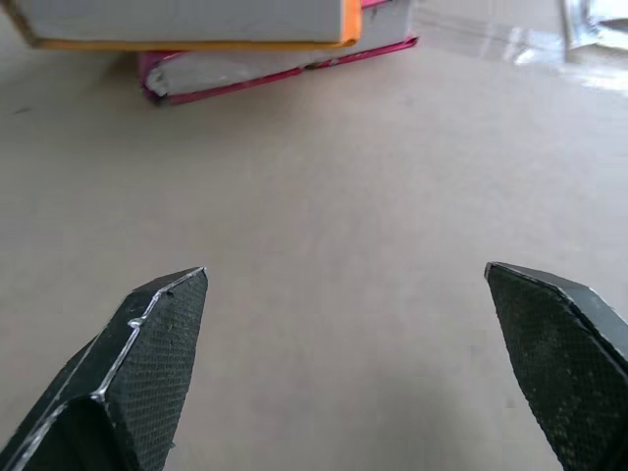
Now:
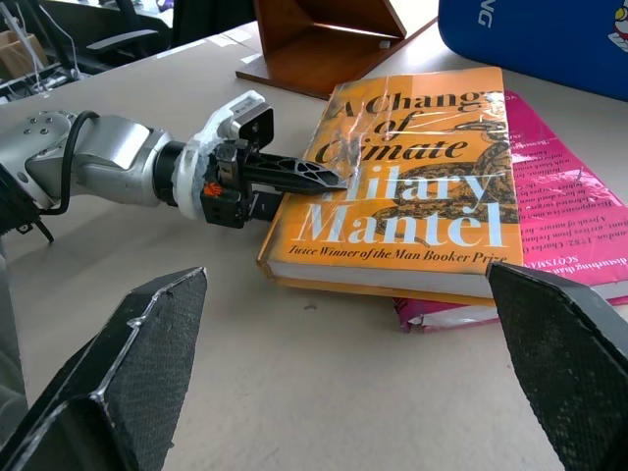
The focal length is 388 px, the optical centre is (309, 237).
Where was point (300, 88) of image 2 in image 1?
out of view
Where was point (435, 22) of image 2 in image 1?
out of view
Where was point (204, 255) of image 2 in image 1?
out of view
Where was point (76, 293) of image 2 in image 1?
out of view
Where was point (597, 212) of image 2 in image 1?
out of view
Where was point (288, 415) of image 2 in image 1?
out of view
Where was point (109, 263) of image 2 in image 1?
out of view
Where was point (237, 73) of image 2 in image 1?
out of view
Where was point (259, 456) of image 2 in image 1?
out of view
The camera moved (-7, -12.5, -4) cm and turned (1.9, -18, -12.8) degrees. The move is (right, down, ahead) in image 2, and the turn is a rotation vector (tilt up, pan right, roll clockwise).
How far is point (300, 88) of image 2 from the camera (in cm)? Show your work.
In image 1: out of view, so can't triangulate
Depth by eye: about 46.5 cm
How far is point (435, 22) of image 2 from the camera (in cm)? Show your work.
In image 1: out of view, so can't triangulate
Depth by eye: about 56.6 cm
